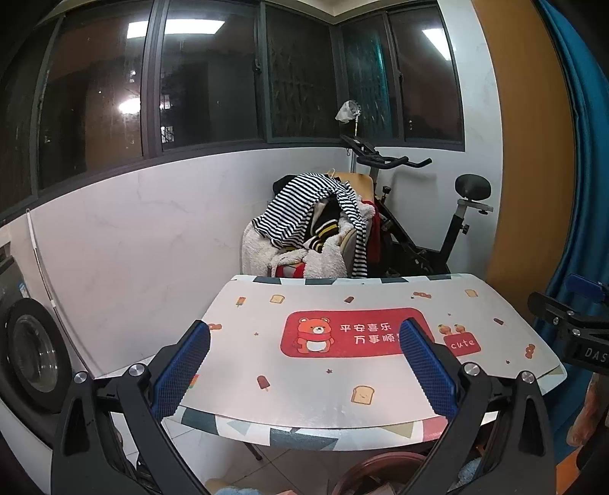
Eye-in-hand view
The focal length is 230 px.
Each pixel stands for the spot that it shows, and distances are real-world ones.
How far apart, point to point, are point (341, 189) and point (469, 101)? No need to be exact. Don't use digits.
one thousand seven millimetres
Please tell me the depth of point (386, 396) as seen from the camera. No need to be exact. Don't use digits.
three hundred seventy-one millimetres
Checking: how far is point (243, 377) from my camera right now? No need to be exact. Don't use digits.
four hundred forty-three millimetres
In this picture, how far from the camera is point (289, 256)? No need to be exact. Don't use digits.
one thousand ninety-nine millimetres
Can you tell how far point (341, 189) is from the camera? No need to be exact. Don't use digits.
one thousand ninety-six millimetres
What distance is point (383, 446) from the camera at? No need to be exact. Don't use digits.
two hundred seventy-nine millimetres
How far back from the lens is point (469, 101)? No need to be exact. Don't use digits.
eight hundred ninety-four millimetres
Depth to point (212, 141), please. No need to be exact. Don't use digits.
one thousand two hundred eight millimetres
